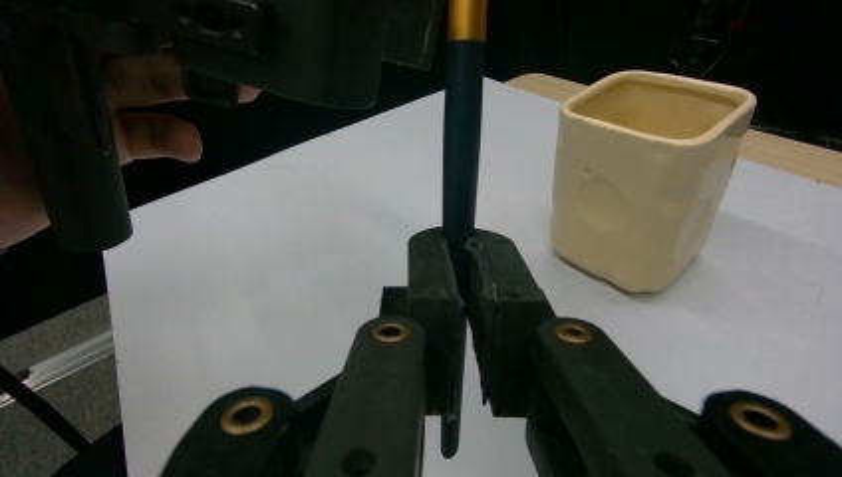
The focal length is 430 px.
1. Can you estimate how wide the cup actually is? Reply in plain English.
Probably around 9.8 cm.
2. How far back from the lens is the cup? Reply in plain English.
Maybe 20.5 cm.
